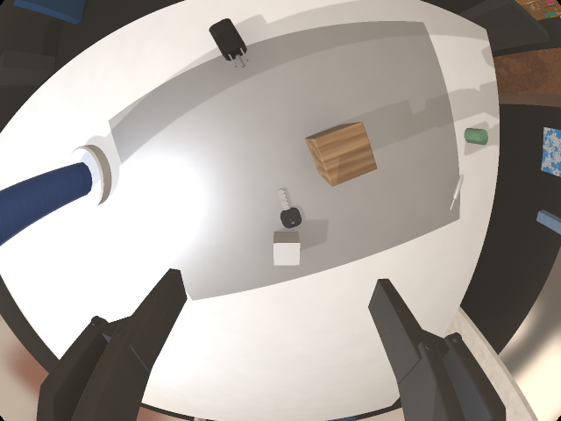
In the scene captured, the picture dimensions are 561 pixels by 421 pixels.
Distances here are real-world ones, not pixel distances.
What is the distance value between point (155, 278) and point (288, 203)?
0.23 meters

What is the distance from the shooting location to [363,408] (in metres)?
0.51

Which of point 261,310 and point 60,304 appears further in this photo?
point 60,304

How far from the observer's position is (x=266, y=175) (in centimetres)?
23.1

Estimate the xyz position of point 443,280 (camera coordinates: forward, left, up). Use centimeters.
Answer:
(29.1, -28.6, -12.3)

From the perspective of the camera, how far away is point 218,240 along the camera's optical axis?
0.26 meters

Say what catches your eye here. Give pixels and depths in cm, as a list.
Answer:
- plug (457, 191): 23.0 cm
- cap (476, 136): 18.6 cm
- block (286, 248): 22.9 cm
- charger (229, 41): 15.7 cm
- key (288, 212): 24.2 cm

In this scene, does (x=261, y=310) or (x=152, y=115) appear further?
(x=261, y=310)

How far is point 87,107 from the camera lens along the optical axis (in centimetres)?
19.2

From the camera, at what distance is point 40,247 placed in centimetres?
27.4

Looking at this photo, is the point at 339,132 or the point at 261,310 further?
the point at 261,310

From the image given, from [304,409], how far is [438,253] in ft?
2.01

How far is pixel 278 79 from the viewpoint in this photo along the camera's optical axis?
19.6 centimetres

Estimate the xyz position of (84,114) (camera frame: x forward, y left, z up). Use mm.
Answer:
(195, 278, 136)

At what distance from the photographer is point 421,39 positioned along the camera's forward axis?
0.552ft

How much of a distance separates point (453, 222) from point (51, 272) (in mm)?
836

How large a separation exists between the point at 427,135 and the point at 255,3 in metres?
0.26

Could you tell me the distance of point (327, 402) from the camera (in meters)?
0.45
